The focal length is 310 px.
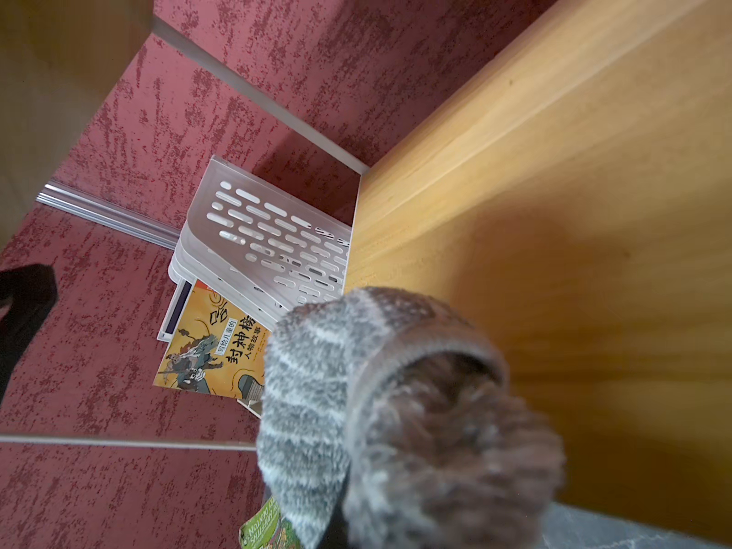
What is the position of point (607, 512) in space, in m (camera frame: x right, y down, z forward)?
(0.061, 0.056, 0.076)

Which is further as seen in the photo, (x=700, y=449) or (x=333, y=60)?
(x=333, y=60)

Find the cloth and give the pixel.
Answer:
(377,403)

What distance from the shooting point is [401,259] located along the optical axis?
18.4cm

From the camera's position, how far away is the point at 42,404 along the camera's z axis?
515mm

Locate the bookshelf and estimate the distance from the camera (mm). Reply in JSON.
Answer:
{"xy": [615, 239], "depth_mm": 92}

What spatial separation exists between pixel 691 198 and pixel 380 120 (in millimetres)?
380

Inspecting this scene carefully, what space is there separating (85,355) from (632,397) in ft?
2.425

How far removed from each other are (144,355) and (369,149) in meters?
0.548

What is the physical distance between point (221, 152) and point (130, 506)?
0.559m

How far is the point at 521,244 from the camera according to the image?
11.9cm

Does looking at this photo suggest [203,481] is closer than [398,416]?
No

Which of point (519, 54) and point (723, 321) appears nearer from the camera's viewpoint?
point (723, 321)

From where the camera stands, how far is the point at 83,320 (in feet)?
1.876

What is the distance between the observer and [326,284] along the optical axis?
0.388 meters

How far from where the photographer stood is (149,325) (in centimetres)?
62.6

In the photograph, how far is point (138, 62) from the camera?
1.237ft

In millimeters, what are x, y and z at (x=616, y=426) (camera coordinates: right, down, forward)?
(67, 38, 79)

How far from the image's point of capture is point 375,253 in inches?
8.35
